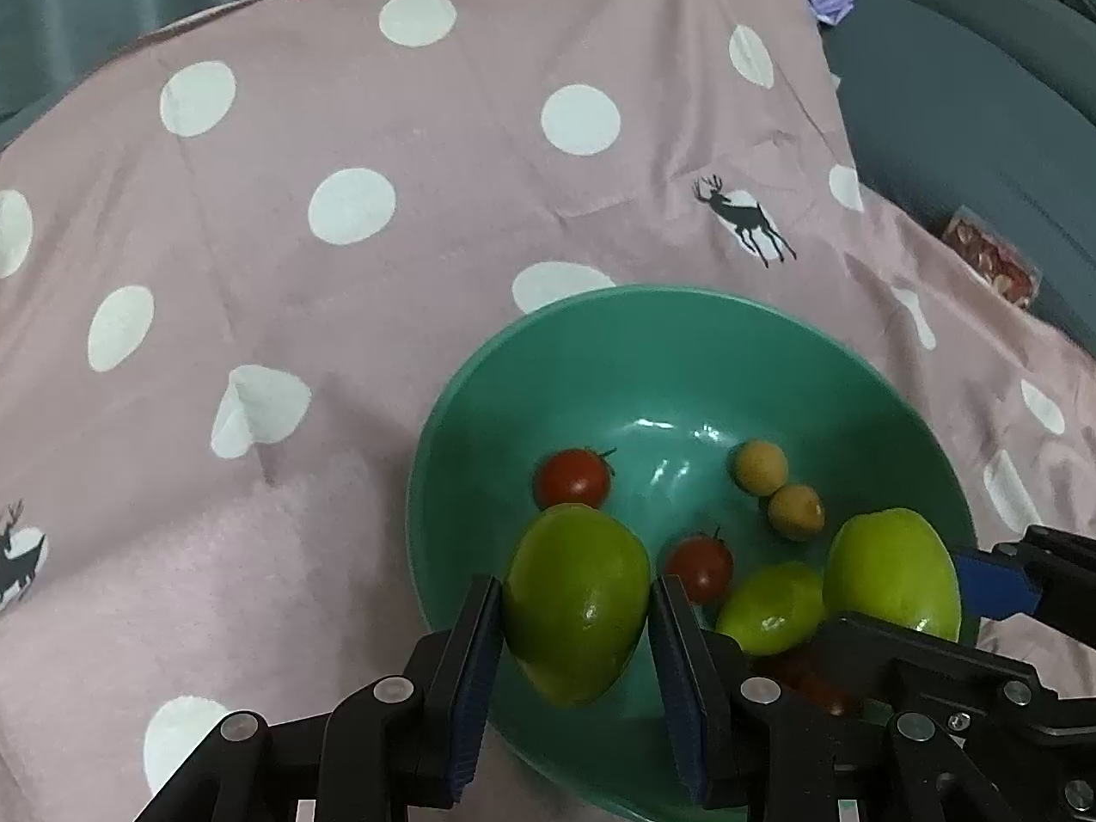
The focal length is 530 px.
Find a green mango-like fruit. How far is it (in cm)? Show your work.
Location: (575, 615)
Opposite edges: (504, 578), (641, 633)
Span in pixels = √((641 − 504)² + (633 − 578)²) = 148 px
Real span ≈ 3.2 cm
Depth = focal length × real span / span in pixels = 530 × 3.2 / 148 = 11.5 cm
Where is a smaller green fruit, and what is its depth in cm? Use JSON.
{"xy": [773, 608], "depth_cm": 18.9}
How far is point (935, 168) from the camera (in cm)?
43.6
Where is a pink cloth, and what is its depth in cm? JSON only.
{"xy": [283, 228], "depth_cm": 32.9}
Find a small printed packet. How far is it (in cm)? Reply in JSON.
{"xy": [992, 258], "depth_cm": 40.4}
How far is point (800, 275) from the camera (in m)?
0.402
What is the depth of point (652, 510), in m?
0.246
